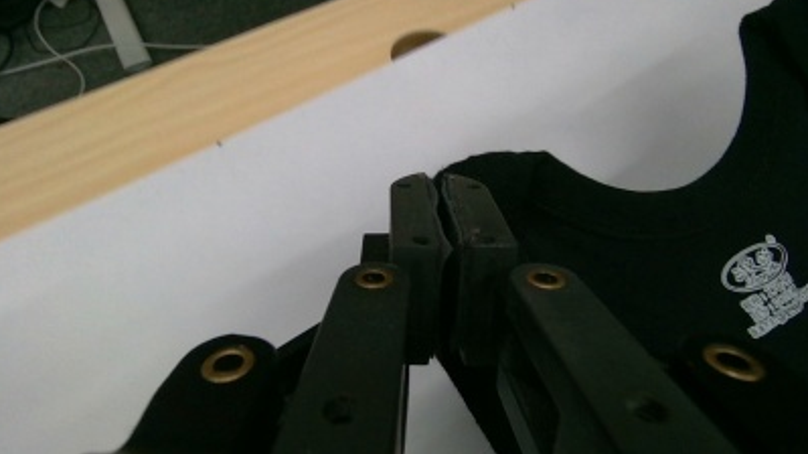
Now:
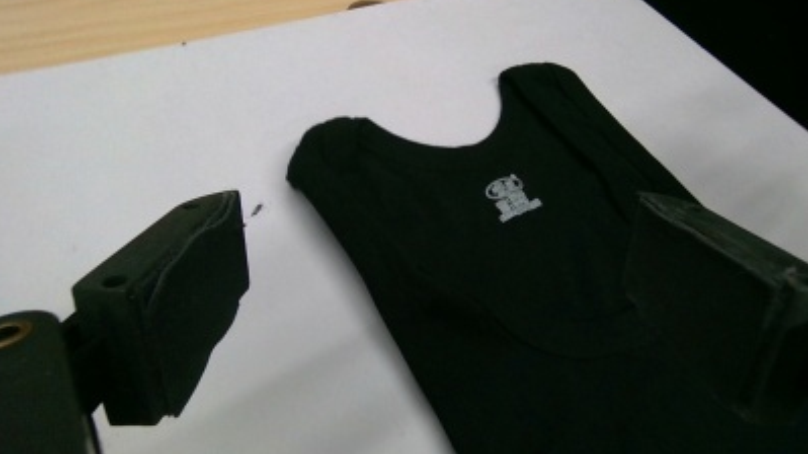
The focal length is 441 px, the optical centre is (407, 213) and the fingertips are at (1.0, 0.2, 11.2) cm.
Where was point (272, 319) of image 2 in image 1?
out of view
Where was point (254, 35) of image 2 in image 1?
[294, 118]
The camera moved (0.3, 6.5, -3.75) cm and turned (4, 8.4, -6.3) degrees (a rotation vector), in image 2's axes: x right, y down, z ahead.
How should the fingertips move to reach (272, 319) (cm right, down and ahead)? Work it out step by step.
Same point in image 1: out of view, so can't triangulate
Depth: about 17.8 cm
Right of the camera = (x - centre x) * depth / focal length = (272 - 407) * 17.8 / 441 = -5.4 cm
Down from the camera = (y - centre y) * depth / focal length = (319 - 213) * 17.8 / 441 = 4.3 cm
Offset = (right, down, depth) - fingertips = (-5.4, 4.3, 17.8) - (1.0, 0.2, 11.2) = (-6.4, 4.1, 6.6) cm
Between the fingers? no
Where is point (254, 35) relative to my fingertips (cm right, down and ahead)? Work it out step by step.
Same point in image 1: (294, 118)
Lens distortion: small
Corrected for the turn = (294, 118) rotated by (-4, -8.4, 6.3) degrees = (234, 130)
Parallax in y = 130 - 35 = 95 px
Pixels from centre = 130 - 213 = -83 px
Depth = (focal length * move down - pixels from centre * move ahead) / parallax = (441 * 6.5 - (-83) * (-3.75)) / 95 = (2866.5 - 311.25) / 95 = 2555.25 / 95 = 26.9 cm
Right of the camera = (x - centre x) * depth / focal length = (254 - 407) * 26.9 / 441 = -9.3 cm
Down from the camera = (y - centre y) * depth / focal length = (35 - 213) * 26.9 / 441 = -10.9 cm
Offset = (right, down, depth) - fingertips = (-9.3, -10.9, 26.9) - (1.0, 0.2, 11.2) = (-10.3, -11.1, 15.7) cm
Between the fingers? no
